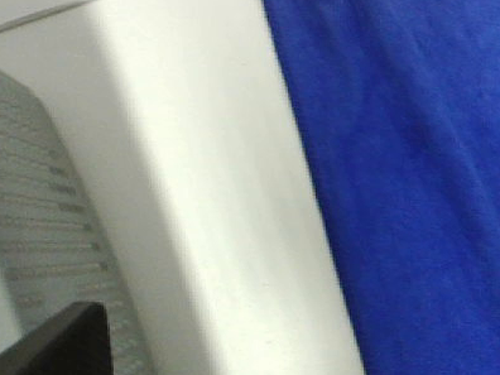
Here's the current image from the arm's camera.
For the fingertips to be even with the basket at (4, 234), the arm must advance 10.6 cm.
Centering the tool tip on the basket at (4, 234) calls for a sideways translation of 11.2 cm left.
